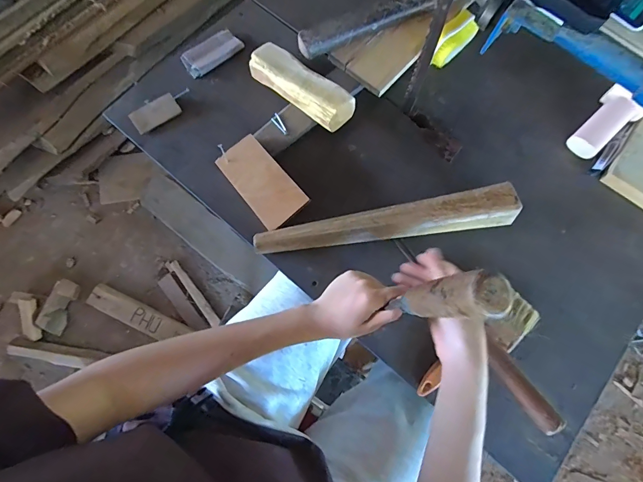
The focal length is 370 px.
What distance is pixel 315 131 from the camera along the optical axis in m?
0.550

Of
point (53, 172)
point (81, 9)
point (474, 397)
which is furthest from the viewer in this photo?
point (53, 172)

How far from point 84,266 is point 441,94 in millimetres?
1190

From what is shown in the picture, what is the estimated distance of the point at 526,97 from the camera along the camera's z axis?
0.580 metres

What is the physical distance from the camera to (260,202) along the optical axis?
507 mm

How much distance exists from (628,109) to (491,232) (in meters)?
0.305

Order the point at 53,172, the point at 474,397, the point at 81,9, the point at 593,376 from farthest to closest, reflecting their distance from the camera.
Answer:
the point at 53,172
the point at 81,9
the point at 593,376
the point at 474,397

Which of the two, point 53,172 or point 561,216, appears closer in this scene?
point 561,216

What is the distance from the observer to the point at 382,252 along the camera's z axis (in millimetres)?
509

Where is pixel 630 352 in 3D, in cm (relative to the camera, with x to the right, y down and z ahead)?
(111.2, 40.1, 134.0)

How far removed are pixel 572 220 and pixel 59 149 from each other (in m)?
1.432

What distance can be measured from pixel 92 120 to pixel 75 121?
5.3cm

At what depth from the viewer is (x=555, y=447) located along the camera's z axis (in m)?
0.469

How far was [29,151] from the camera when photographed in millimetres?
1122

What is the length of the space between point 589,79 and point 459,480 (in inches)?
25.05

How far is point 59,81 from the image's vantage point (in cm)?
112.5

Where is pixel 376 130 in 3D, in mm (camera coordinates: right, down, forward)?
(86, -173, 568)

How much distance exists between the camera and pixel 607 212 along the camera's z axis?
0.556 metres

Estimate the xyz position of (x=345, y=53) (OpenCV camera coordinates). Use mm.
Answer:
(37, -297, 568)

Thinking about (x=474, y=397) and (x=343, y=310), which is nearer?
(x=474, y=397)

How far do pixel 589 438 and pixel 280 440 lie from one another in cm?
128.2

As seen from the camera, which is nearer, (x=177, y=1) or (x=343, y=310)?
(x=343, y=310)

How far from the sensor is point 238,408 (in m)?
0.453
